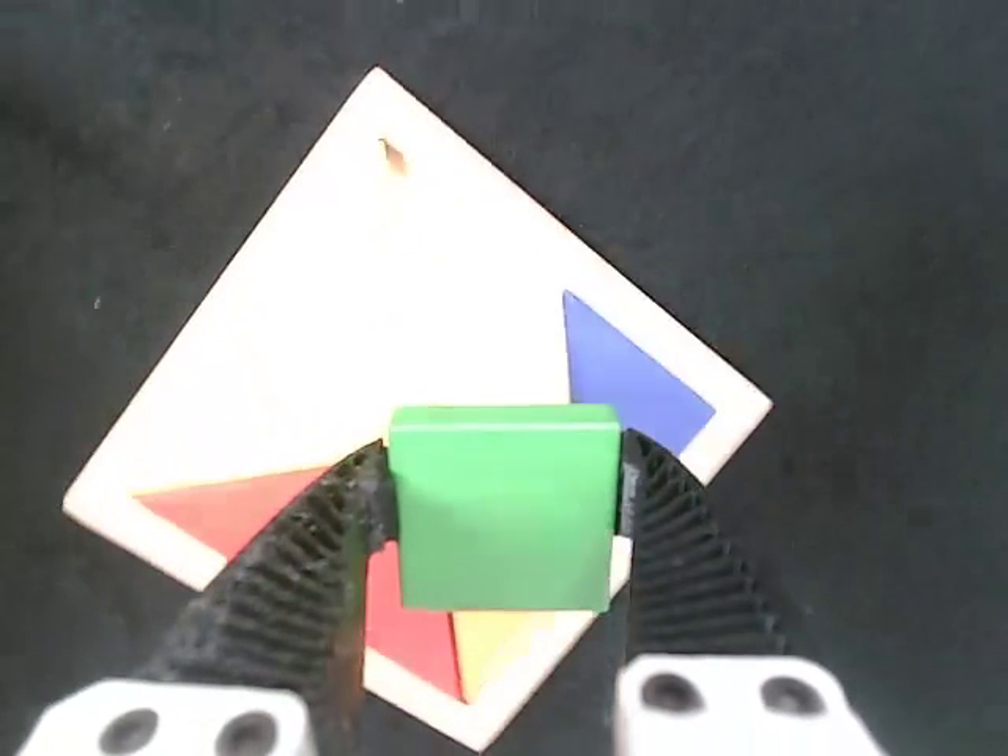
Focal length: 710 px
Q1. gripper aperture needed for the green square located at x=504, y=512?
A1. ~0.040 metres

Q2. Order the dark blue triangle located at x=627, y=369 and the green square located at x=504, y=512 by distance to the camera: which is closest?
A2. The green square

